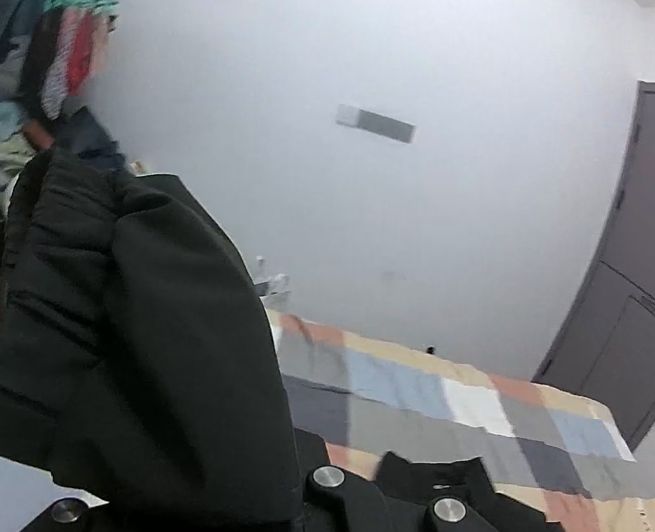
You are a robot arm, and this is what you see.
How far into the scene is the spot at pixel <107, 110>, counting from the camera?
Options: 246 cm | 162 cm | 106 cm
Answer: 162 cm
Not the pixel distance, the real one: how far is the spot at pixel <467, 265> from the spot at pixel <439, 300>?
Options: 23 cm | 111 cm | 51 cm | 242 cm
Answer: 23 cm
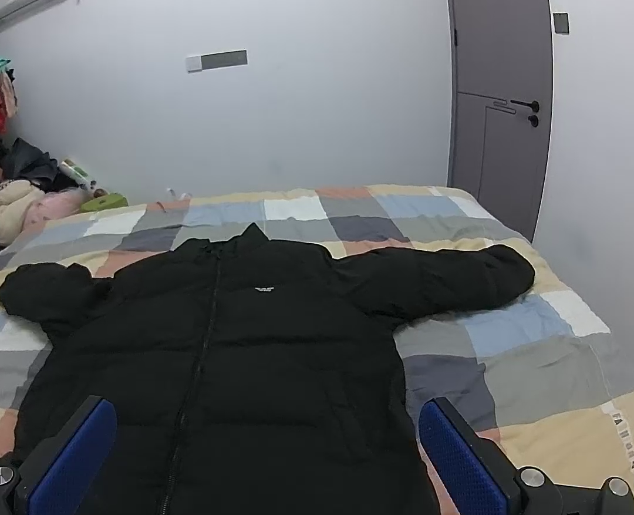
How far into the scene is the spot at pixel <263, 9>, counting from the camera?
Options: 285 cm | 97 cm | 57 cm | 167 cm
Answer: 167 cm
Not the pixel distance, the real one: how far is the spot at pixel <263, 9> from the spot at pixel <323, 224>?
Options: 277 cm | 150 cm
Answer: 150 cm
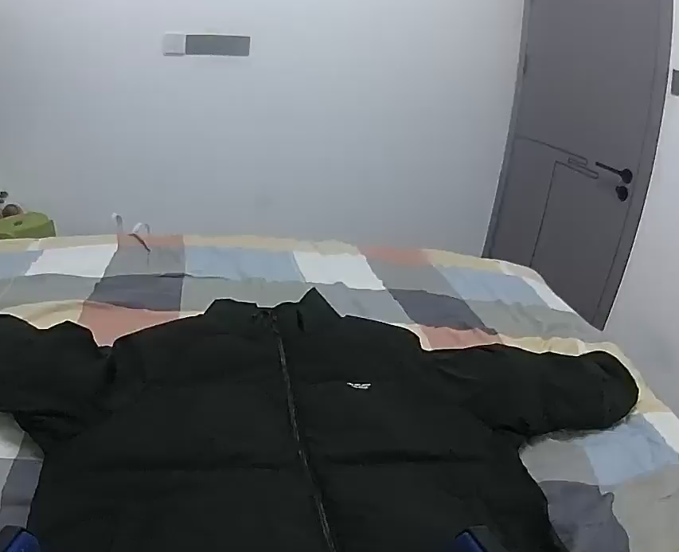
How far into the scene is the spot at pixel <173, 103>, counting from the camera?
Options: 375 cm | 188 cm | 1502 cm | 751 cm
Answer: 188 cm
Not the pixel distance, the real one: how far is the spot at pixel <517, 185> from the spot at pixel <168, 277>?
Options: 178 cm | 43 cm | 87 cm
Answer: 178 cm
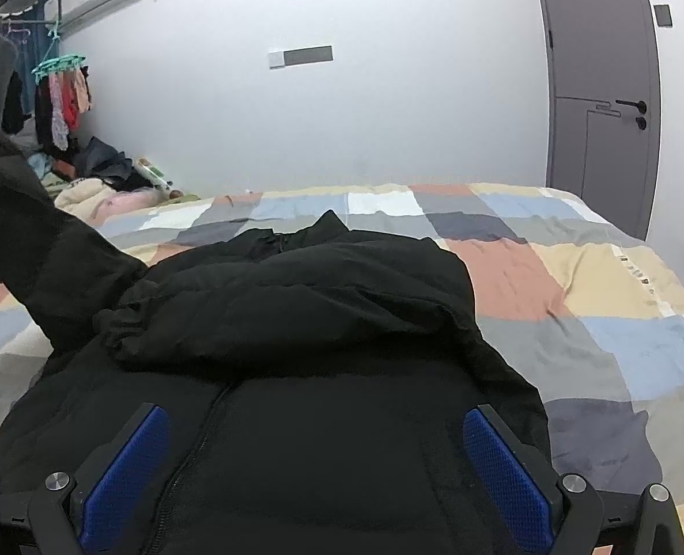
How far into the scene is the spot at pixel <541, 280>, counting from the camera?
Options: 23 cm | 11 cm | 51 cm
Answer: 51 cm
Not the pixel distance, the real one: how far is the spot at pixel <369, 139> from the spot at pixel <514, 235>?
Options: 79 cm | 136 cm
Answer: 136 cm
